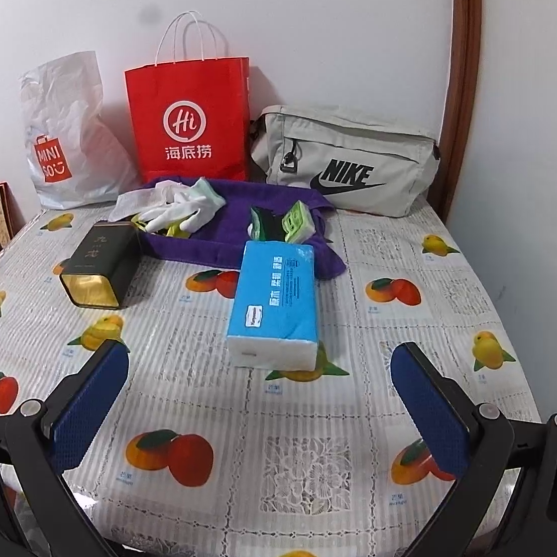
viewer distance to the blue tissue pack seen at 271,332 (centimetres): 28.6
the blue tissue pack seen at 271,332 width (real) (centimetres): 8.4
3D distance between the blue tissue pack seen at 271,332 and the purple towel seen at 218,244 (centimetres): 18.3
